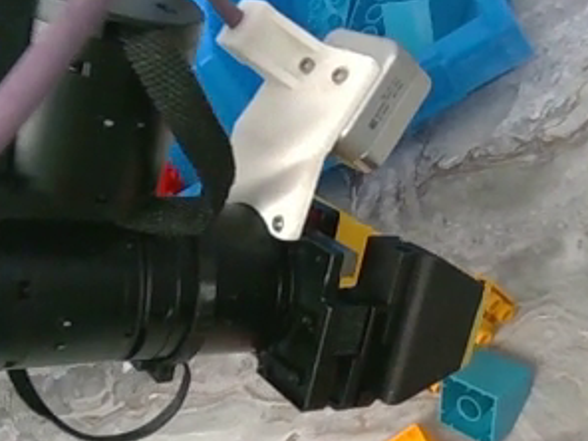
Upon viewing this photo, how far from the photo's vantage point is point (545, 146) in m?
0.417

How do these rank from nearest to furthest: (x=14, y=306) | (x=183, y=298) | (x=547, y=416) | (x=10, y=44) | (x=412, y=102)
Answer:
(x=10, y=44) < (x=14, y=306) < (x=183, y=298) < (x=412, y=102) < (x=547, y=416)

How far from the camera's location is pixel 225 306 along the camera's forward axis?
10.30 inches

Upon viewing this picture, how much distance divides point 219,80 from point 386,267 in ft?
0.648

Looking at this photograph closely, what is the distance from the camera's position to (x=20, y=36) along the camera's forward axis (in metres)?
0.190

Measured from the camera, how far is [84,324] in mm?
234

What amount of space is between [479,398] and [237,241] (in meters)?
0.160

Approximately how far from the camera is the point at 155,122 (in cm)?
21.2

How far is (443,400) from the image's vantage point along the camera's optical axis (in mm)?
369

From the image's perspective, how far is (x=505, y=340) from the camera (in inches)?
15.13

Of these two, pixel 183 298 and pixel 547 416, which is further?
pixel 547 416

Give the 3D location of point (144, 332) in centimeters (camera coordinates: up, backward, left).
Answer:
(-3.6, -24.7, 4.8)

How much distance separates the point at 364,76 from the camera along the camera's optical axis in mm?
267

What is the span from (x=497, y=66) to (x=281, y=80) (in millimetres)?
182

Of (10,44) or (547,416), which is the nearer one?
(10,44)

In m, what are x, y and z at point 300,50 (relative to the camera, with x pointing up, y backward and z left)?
(0.058, -0.277, -0.002)

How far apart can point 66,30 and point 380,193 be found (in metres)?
0.312

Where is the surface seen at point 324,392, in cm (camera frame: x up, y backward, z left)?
(-6.1, -27.1, -1.1)

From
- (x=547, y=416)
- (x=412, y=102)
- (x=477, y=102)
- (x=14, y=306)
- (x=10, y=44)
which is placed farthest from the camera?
(x=477, y=102)

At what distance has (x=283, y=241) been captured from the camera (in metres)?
0.279

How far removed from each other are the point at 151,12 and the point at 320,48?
0.281 ft

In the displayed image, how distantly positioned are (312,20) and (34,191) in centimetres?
36.5
